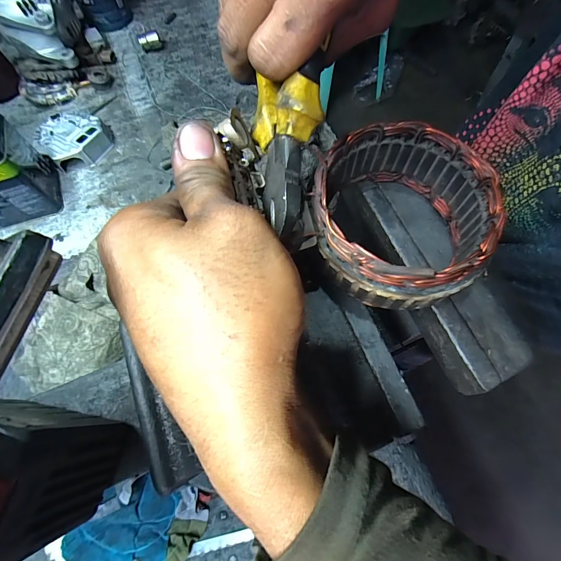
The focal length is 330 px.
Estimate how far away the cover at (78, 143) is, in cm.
55.7
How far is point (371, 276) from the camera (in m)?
0.185
